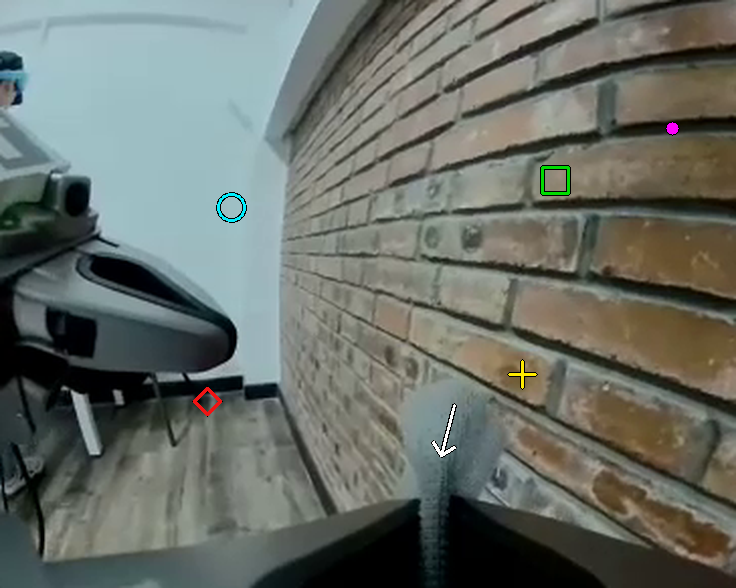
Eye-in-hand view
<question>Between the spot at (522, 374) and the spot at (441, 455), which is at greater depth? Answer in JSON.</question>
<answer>{"answer": "spot at (522, 374)"}</answer>
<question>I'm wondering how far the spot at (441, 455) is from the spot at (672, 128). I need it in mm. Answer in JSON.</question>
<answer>{"answer_mm": 249}</answer>
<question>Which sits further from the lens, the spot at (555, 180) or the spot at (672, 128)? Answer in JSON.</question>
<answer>{"answer": "spot at (555, 180)"}</answer>
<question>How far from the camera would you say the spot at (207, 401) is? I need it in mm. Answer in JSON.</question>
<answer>{"answer_mm": 1662}</answer>
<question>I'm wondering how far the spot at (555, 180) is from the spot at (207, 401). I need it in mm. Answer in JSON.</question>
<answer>{"answer_mm": 1930}</answer>
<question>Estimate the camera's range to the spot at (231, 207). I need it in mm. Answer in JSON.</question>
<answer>{"answer_mm": 1633}</answer>
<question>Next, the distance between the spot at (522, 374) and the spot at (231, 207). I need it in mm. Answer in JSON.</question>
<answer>{"answer_mm": 1722}</answer>
